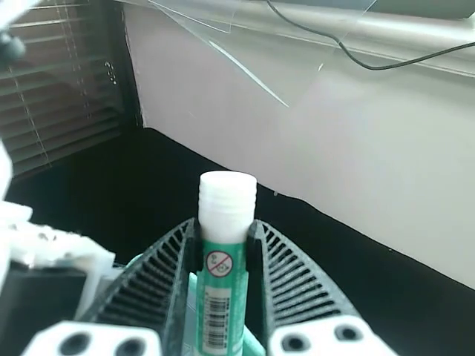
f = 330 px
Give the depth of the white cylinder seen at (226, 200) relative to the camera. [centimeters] The camera is 12.6 centimeters from the white cylinder seen at (226, 200).
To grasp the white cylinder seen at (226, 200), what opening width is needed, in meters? My estimate is 0.022 meters.
